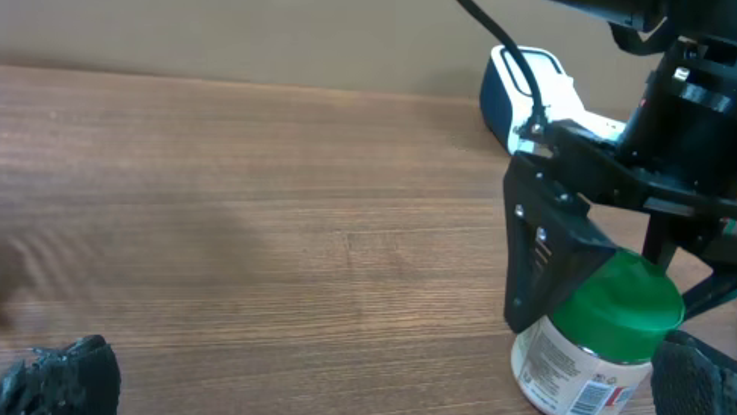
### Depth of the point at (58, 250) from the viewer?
330 millimeters

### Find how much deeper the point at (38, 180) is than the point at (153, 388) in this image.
125 millimeters

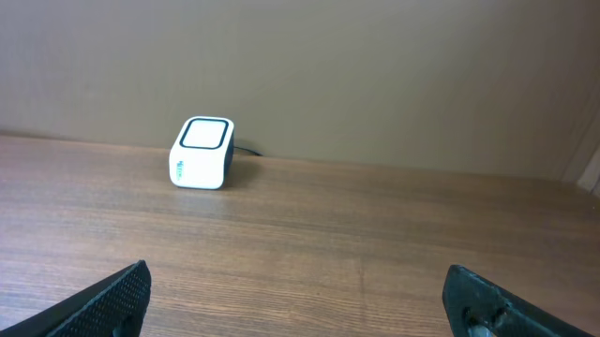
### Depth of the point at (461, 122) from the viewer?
592 millimeters

